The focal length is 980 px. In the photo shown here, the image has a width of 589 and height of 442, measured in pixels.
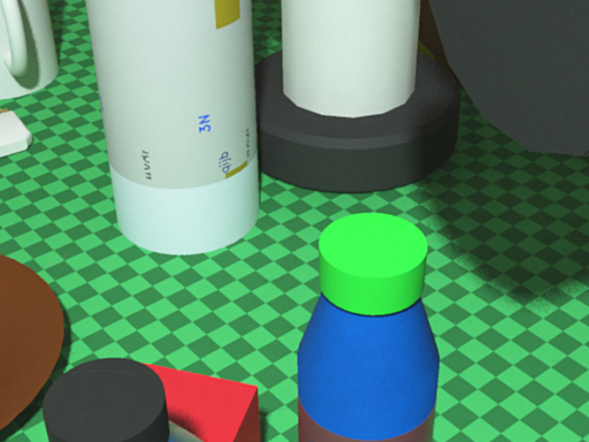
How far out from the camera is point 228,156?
47.4cm

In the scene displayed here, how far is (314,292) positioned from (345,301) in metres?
0.204

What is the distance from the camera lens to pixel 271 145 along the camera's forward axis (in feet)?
1.761

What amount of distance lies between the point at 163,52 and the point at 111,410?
0.228 meters

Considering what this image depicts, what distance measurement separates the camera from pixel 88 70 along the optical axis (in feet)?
2.183

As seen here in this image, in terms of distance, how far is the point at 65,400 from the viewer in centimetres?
24.2

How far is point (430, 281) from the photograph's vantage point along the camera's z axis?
1.564 feet

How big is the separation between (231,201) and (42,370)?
0.132 meters

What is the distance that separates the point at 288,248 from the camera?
500 mm

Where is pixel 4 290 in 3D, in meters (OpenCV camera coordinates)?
(-0.134, 0.032, 0.455)

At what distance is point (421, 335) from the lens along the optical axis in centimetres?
28.0

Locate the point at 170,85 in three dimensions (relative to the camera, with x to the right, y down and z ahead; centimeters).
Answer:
(-5.6, -6.1, 44.1)

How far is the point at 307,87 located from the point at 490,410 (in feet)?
0.700

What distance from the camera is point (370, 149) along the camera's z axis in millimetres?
519

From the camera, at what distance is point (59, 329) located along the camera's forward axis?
1.395 feet

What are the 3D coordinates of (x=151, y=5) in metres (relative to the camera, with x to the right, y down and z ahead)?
(-0.061, -0.092, 0.419)
